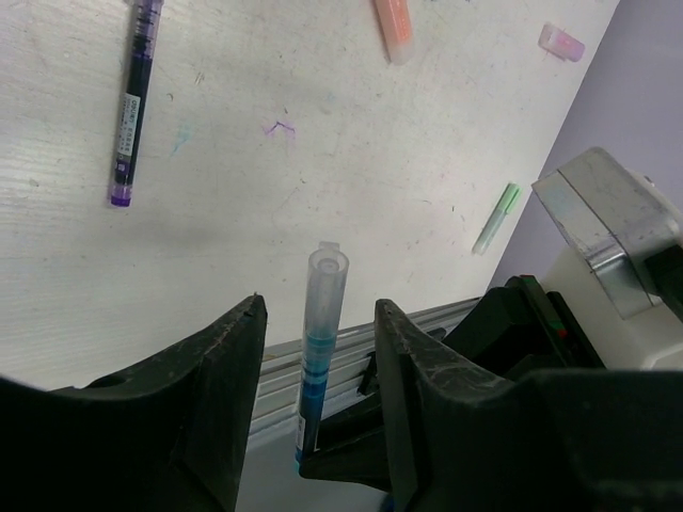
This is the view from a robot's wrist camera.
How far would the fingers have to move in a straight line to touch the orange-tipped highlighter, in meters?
0.246
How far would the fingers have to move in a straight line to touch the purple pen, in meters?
0.138
